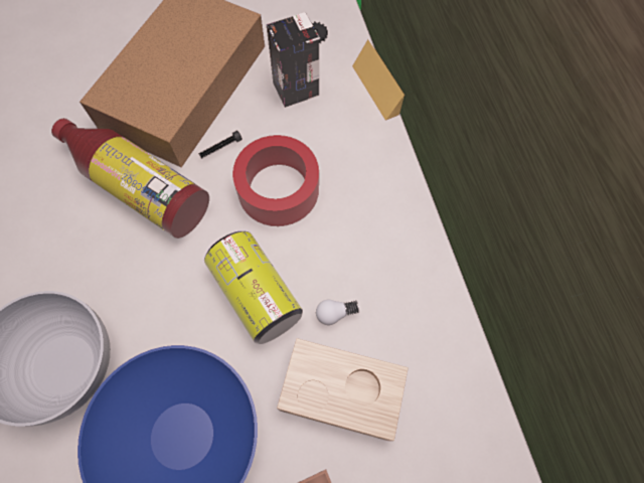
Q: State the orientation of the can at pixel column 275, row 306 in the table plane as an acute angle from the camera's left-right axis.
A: 56 deg.
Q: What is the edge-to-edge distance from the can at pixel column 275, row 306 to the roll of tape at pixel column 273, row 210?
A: 3.0 centimeters.
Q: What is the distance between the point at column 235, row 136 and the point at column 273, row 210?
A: 14.5 centimeters.
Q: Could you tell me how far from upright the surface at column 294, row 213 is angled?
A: 0 deg.
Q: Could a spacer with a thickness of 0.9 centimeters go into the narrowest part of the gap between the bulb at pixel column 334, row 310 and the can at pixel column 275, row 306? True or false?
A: True.
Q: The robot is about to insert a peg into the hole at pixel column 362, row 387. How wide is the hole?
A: 3.9 centimeters.
